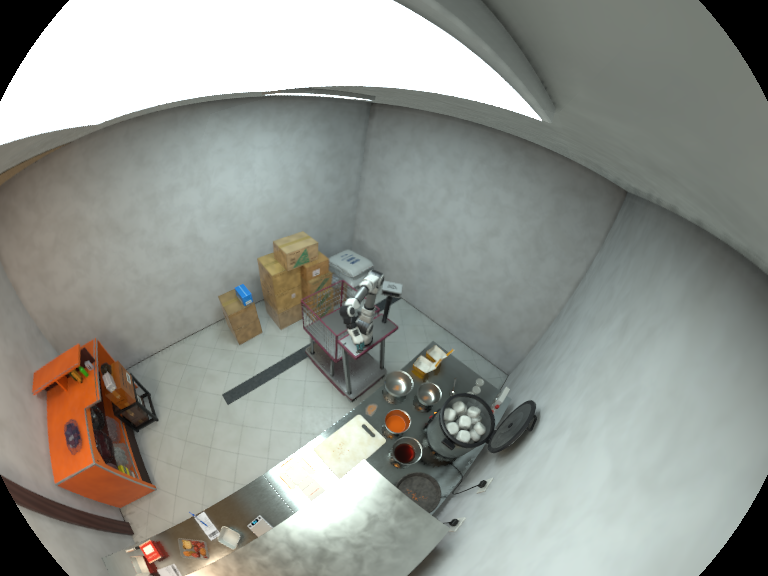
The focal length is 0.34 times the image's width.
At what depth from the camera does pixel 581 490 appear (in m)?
0.34

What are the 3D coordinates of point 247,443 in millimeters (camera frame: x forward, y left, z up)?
(1887, 1292, -1472)

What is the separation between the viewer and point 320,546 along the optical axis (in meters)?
0.50

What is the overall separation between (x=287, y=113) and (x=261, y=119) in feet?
0.99

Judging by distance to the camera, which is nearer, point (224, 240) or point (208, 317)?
point (224, 240)

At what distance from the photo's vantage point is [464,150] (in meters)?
2.32

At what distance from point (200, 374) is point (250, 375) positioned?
634 millimetres

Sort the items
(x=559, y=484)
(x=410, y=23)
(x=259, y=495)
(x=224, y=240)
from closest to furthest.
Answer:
(x=410, y=23)
(x=559, y=484)
(x=259, y=495)
(x=224, y=240)

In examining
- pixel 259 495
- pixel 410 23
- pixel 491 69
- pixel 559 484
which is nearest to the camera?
pixel 410 23

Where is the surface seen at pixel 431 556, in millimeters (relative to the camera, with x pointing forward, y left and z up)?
(628, -195, -1103)

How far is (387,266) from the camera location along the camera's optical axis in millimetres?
3825

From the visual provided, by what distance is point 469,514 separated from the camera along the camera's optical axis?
0.77 metres

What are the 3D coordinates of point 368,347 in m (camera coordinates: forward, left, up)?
(2.021, 0.124, -0.476)

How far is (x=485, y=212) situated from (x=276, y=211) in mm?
2363

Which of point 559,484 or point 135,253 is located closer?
point 559,484

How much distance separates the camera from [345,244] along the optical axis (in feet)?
13.36

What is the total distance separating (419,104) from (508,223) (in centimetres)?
148.5

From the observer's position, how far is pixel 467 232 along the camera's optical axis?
2709 mm

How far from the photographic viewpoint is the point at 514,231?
2321 mm

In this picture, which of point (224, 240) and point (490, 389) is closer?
point (490, 389)

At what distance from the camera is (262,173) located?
2.37 meters

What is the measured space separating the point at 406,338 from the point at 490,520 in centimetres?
269.6

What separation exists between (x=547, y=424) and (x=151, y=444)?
328.1 centimetres
